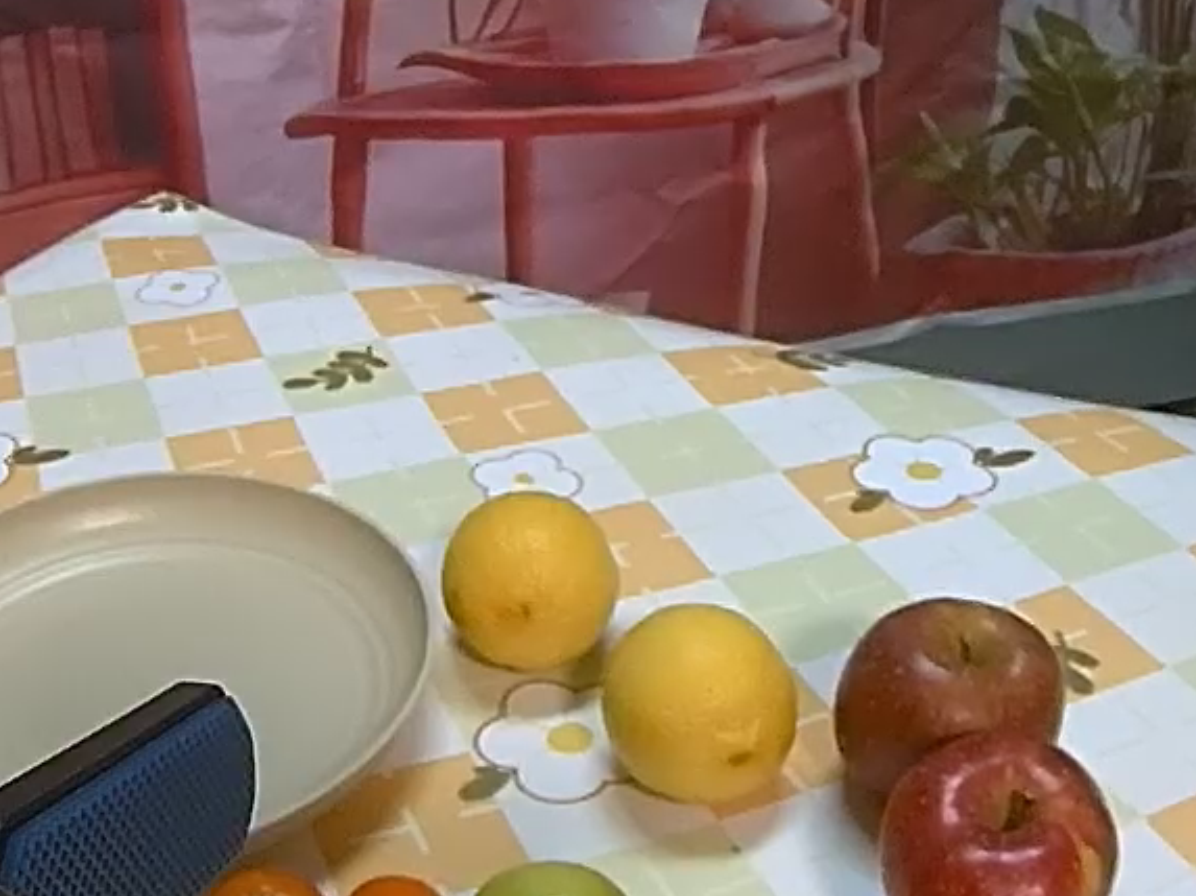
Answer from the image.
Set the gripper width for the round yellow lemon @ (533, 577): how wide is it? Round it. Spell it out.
two inches
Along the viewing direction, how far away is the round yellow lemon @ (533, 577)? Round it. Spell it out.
eighteen inches
